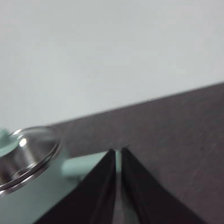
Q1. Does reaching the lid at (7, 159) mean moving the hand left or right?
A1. left

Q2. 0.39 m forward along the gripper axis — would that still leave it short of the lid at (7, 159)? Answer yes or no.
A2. no

